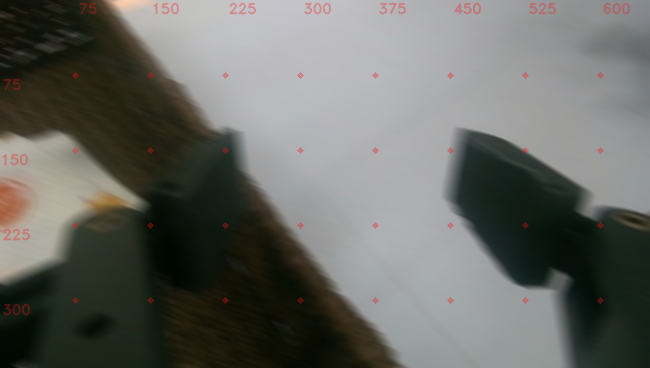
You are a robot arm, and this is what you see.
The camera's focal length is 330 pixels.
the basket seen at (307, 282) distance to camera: 3.8 inches
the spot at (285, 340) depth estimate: 7.5 inches
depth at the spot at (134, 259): 2.4 inches
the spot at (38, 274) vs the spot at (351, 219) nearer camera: The spot at (38, 274)
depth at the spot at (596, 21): 15.6 inches
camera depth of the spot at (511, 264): 3.3 inches
